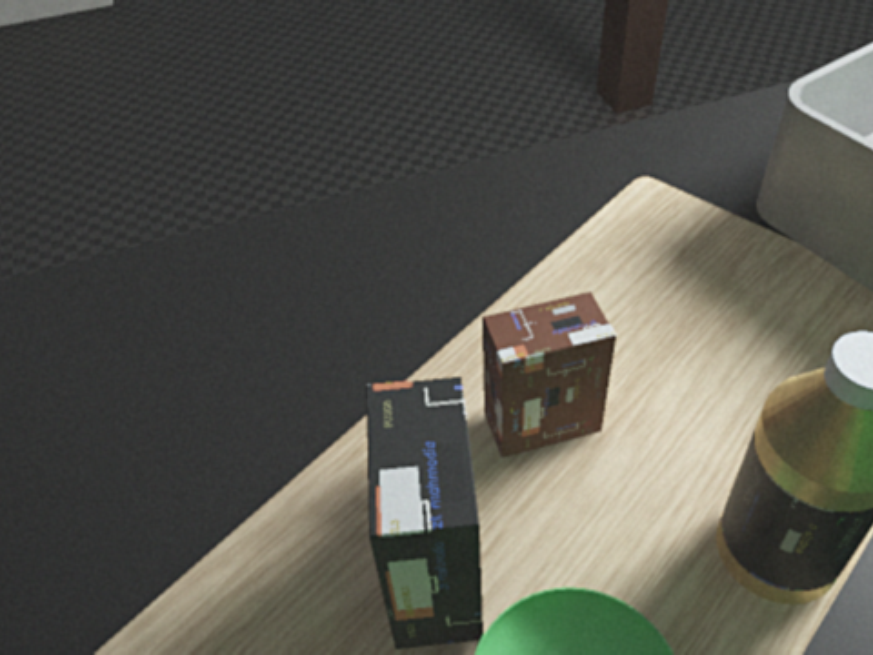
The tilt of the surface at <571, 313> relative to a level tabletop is 0 degrees.
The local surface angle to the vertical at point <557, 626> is 56 degrees.
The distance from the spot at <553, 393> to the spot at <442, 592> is 5 in.
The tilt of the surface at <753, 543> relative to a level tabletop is 90 degrees.
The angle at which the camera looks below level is 47 degrees.
